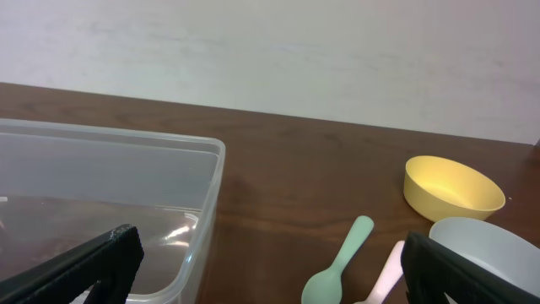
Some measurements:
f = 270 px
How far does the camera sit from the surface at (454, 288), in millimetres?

Approximately 69 mm

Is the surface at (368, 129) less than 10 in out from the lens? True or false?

False

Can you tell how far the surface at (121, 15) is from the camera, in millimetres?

Approximately 528 mm

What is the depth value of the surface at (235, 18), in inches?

Approximately 20.4 in

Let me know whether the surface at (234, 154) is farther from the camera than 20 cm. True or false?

True

